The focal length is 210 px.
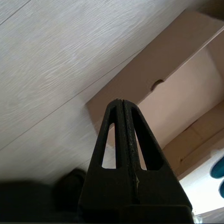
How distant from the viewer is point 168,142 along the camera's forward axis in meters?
0.667

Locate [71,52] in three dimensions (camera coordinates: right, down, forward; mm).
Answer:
(-82, -120, 420)

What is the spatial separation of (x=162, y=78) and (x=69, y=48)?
0.191 metres

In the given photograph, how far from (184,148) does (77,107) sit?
349 millimetres

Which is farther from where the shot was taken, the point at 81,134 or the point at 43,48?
the point at 81,134

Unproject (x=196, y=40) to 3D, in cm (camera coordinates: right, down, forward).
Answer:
(14.7, -12.7, 37.3)

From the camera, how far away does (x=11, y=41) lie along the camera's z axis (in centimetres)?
37.4

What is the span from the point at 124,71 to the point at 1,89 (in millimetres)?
262

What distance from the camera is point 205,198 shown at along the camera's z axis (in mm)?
1005

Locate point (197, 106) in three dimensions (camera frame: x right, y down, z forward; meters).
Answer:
(0.248, -0.016, 0.615)

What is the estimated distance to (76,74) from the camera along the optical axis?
1.477 ft

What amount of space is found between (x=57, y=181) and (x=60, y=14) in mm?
463

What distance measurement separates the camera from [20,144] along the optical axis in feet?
1.653

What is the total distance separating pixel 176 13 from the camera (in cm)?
44.3

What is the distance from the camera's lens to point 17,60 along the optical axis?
15.53 inches

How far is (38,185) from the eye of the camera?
22.94 inches

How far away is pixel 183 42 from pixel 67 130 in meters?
0.329

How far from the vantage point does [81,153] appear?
586mm

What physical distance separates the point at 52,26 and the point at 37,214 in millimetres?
433

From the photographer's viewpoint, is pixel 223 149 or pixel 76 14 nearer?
pixel 76 14
